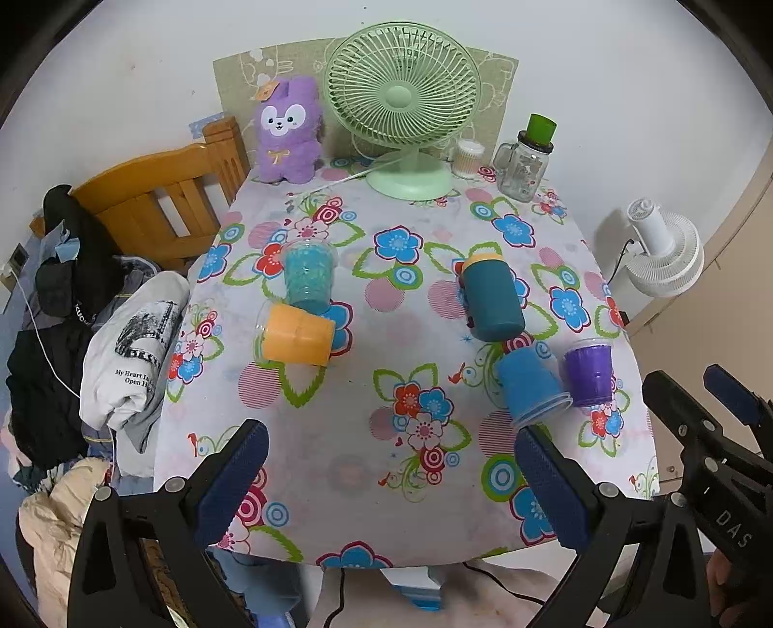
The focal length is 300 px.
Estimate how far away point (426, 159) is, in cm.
54.0
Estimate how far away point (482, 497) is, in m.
0.282
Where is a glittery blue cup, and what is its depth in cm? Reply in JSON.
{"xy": [309, 260], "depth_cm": 34.2}
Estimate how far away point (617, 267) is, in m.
0.665
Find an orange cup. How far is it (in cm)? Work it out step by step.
Position in the image: (291, 336)
Edges: (289, 362), (298, 308)
Size in pixels = √((298 - 289)² + (362 - 308)²) = 55 px
True size ≈ 5.9 cm
Distance from the camera = focal length × true size / size in pixels = 300 × 5.9 / 55 = 32.2 cm
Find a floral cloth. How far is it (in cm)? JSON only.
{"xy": [393, 443], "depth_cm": 30.9}
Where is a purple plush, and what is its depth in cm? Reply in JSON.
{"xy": [288, 119], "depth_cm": 41.2}
